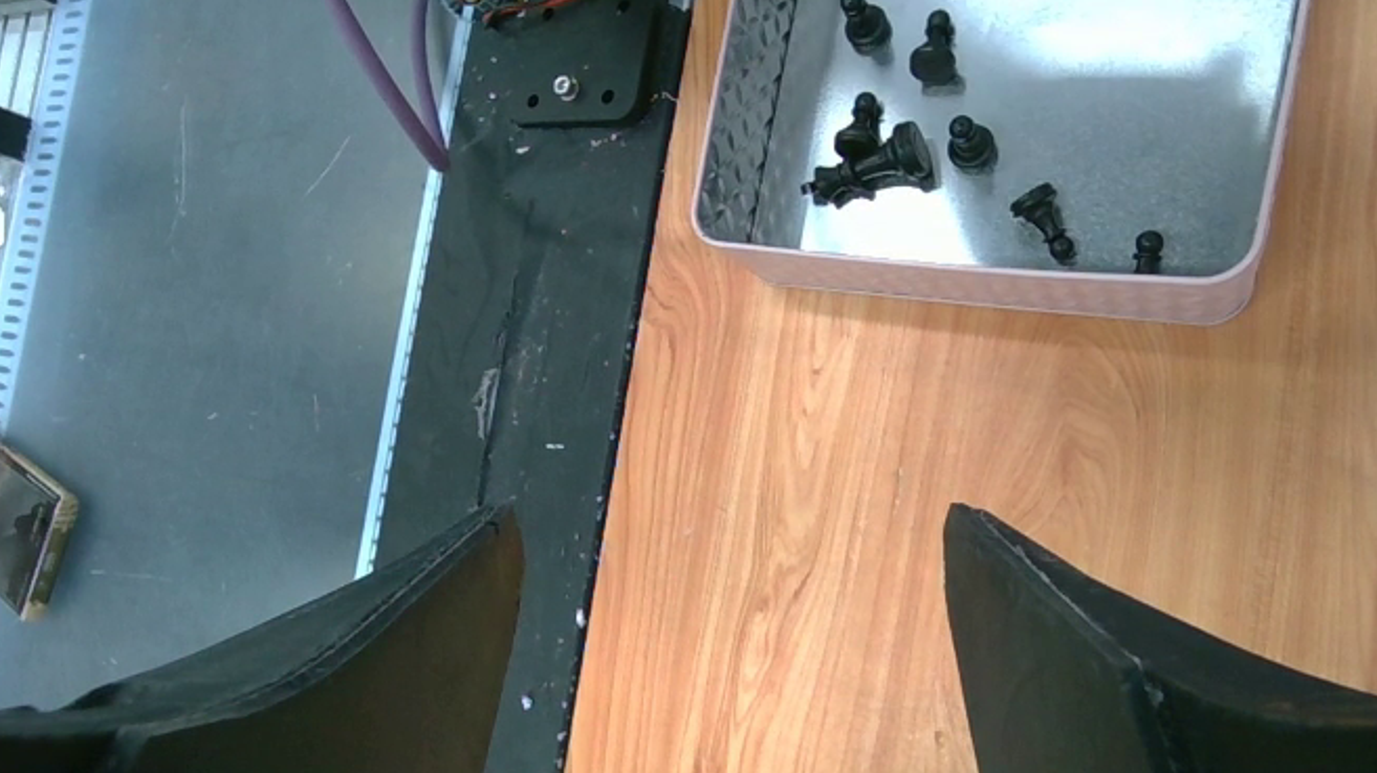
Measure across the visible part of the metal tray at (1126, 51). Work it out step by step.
Real size: about 18.0 cm
Edge pixels: (718, 78), (1284, 127)
Size in pixels = sqrt((1284 - 718)^2 + (127 - 78)^2) = 568 px
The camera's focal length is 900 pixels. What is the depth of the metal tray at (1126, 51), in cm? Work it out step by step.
Depth = focal length * real size / size in pixels = 900 * 18.0 / 568 = 28.5 cm
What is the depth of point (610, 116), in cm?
37.6
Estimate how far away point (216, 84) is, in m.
0.511
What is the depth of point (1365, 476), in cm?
25.3
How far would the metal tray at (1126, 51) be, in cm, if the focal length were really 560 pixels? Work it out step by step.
Depth = focal length * real size / size in pixels = 560 * 18.0 / 568 = 17.7 cm
